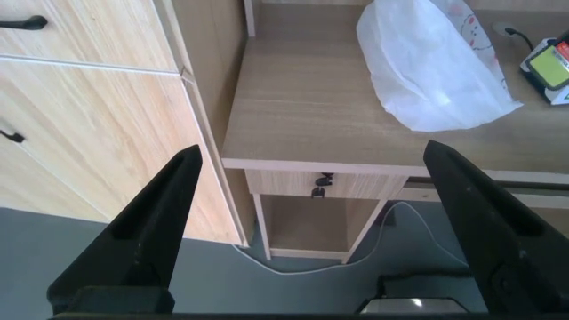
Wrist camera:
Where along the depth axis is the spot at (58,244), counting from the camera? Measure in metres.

about 1.110 m

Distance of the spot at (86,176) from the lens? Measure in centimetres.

about 71.7 cm

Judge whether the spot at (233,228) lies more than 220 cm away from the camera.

no

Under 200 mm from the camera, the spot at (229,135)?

no

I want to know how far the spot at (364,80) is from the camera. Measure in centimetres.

about 55.1 cm

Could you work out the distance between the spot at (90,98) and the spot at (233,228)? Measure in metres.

about 0.524 m

